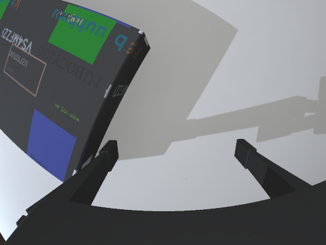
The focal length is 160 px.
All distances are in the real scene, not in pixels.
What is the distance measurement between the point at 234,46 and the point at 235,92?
38 mm

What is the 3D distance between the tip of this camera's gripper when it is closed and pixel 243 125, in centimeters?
6.3

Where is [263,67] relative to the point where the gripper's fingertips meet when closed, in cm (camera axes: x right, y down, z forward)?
(7.6, -6.7, 0.0)

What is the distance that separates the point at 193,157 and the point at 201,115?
1.43 inches

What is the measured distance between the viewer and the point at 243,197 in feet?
0.477

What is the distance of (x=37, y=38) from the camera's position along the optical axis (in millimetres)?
71

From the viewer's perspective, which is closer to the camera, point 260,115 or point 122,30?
point 122,30

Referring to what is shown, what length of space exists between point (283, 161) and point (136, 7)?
20.4 cm

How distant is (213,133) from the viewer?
0.129m

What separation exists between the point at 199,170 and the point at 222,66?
9.1 cm

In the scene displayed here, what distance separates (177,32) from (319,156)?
22.5 cm

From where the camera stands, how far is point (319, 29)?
9.9 centimetres

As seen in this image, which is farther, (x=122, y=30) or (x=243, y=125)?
(x=243, y=125)

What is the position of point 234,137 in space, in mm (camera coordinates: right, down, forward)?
(62, 13, 129)

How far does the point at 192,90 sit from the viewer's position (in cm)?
12.1

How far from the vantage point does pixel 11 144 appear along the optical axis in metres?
0.135

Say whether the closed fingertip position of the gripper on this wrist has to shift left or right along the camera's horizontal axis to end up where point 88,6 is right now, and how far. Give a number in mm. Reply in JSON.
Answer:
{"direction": "left", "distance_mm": 76}

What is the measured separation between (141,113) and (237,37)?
0.101 meters

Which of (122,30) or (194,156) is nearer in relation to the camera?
(122,30)

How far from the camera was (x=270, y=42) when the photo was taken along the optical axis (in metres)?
0.109

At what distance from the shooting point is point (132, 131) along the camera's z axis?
129 millimetres

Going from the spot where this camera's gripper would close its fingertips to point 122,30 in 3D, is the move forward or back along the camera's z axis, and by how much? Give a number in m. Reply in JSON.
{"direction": "back", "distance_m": 0.042}

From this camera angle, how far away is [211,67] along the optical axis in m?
0.116

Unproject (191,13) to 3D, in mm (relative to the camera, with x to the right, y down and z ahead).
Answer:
(23, -86, 106)

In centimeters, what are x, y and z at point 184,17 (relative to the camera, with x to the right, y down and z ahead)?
(1.7, -8.2, 10.7)
